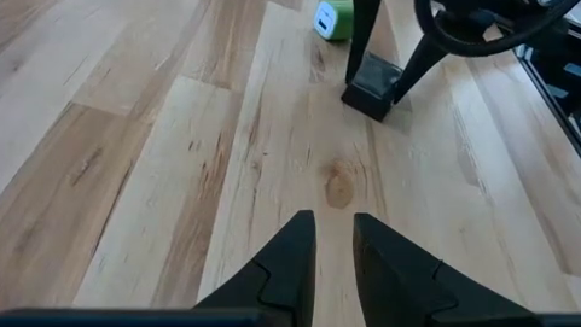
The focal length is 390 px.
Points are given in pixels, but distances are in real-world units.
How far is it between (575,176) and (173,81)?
34.2cm

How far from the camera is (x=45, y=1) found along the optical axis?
0.837ft

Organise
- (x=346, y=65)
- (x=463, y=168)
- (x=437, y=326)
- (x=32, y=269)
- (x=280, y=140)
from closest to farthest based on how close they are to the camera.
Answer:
1. (x=437, y=326)
2. (x=32, y=269)
3. (x=280, y=140)
4. (x=463, y=168)
5. (x=346, y=65)

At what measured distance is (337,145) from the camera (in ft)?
0.842

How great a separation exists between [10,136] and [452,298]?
0.659 ft

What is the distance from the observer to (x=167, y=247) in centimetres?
17.2

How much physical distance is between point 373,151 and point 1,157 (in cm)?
20.6

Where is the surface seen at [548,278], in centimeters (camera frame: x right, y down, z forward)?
(16.3, 7.2, 24.0)

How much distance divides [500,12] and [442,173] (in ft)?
0.355

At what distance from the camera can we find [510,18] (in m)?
0.232

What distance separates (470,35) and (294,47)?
0.134 m

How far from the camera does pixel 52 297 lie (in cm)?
14.5

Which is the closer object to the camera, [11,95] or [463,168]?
[11,95]

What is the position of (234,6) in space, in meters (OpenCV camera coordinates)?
(-0.047, -0.133, 0.332)

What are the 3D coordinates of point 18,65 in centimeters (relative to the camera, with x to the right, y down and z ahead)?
(-14.7, -5.3, 21.3)

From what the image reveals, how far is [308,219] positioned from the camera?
101 millimetres

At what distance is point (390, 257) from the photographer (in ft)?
0.250

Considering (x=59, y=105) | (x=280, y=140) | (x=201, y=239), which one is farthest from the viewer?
(x=280, y=140)

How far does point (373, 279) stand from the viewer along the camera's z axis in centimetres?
8.3

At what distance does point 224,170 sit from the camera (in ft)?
0.693

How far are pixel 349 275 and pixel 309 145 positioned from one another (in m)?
0.088

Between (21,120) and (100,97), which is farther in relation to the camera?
(100,97)

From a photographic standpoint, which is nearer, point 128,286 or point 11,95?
point 128,286
